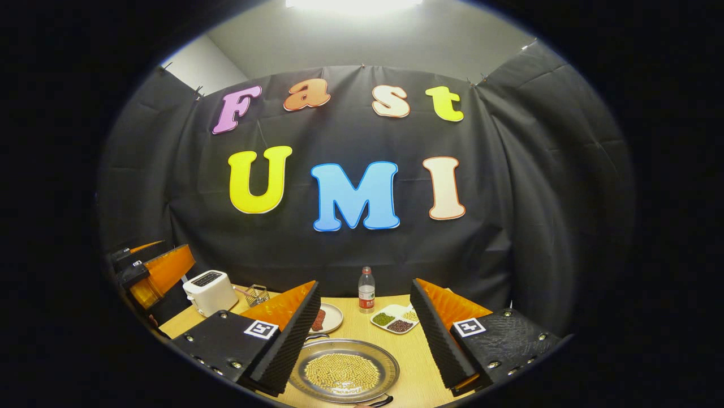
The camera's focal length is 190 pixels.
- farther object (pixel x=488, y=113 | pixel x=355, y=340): Pixel x=488, y=113
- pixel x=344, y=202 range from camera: 71 centimetres
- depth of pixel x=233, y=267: 64 centimetres
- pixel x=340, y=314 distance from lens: 54 centimetres
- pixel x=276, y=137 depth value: 69 centimetres
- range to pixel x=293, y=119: 70 centimetres
